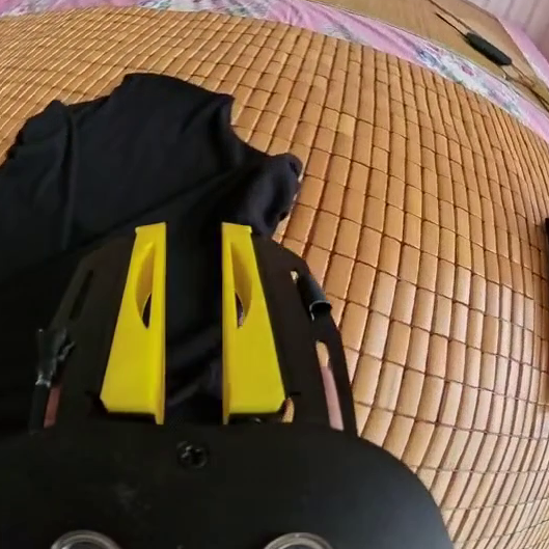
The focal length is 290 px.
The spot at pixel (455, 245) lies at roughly 29 centimeters from the camera.
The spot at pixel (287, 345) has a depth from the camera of 8 centimeters.
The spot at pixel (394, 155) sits 32 centimeters from the camera.
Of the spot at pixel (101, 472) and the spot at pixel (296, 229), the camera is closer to the spot at pixel (101, 472).
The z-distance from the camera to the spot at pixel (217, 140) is 28 centimeters.
